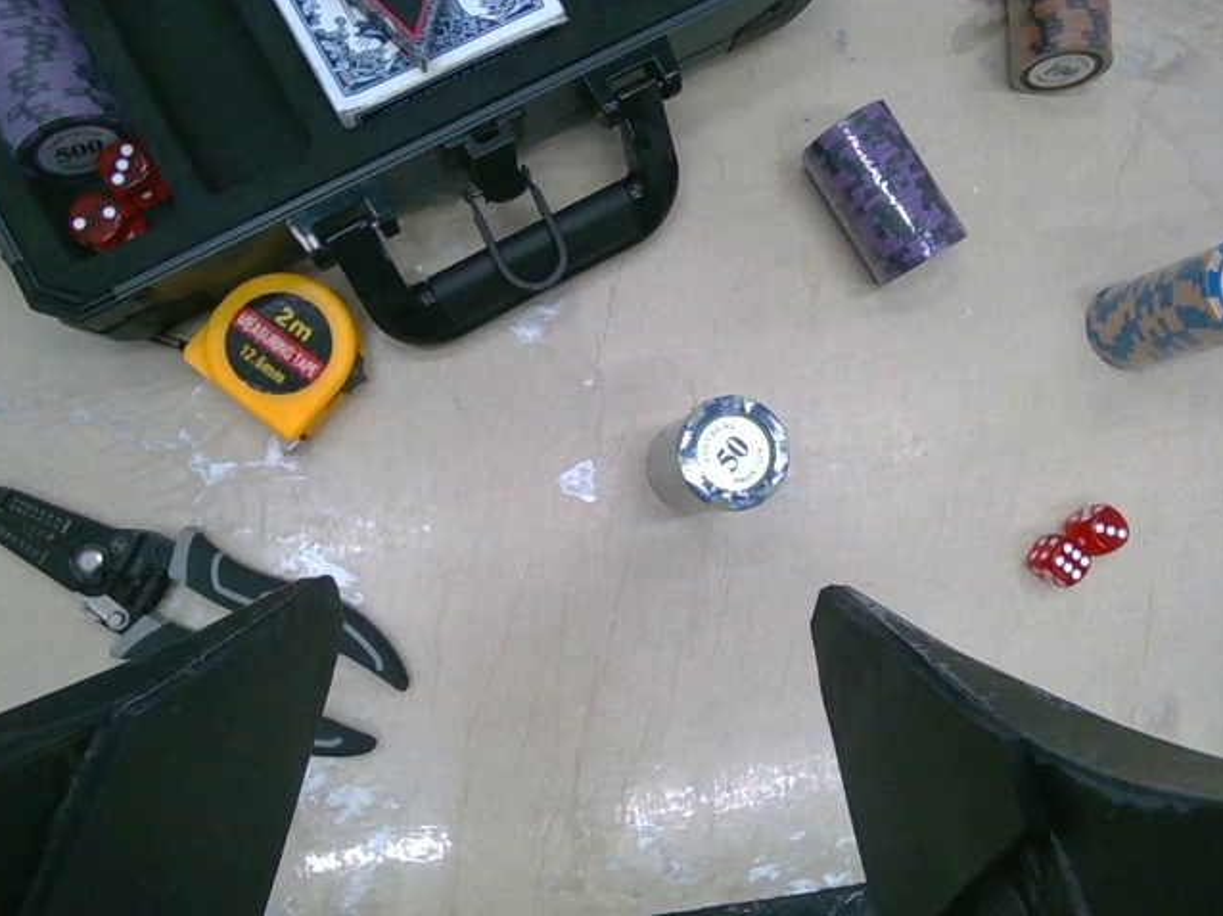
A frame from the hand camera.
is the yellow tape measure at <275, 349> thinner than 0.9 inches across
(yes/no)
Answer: no
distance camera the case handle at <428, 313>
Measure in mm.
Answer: approx. 320 millimetres
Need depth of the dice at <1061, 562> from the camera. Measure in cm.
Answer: approx. 35.0 centimetres
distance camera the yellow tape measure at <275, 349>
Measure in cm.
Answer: approx. 31.6 centimetres
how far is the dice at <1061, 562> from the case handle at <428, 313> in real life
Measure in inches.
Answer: approx. 11.1 inches
